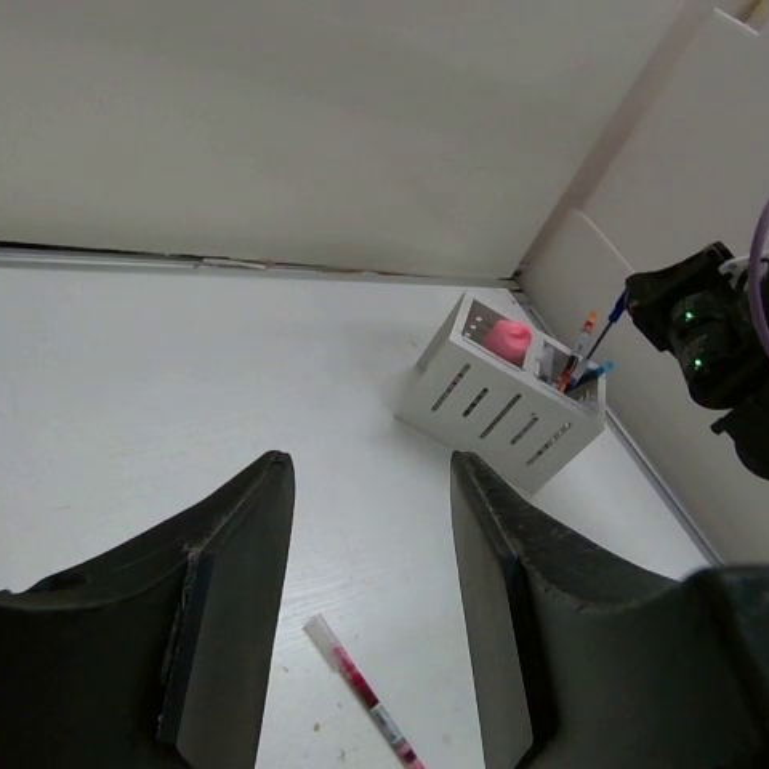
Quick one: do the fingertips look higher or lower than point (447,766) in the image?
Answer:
higher
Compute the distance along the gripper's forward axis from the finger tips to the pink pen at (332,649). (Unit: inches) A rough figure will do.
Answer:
3 inches
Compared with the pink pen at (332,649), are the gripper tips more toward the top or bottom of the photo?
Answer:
top
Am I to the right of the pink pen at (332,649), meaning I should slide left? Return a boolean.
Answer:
true
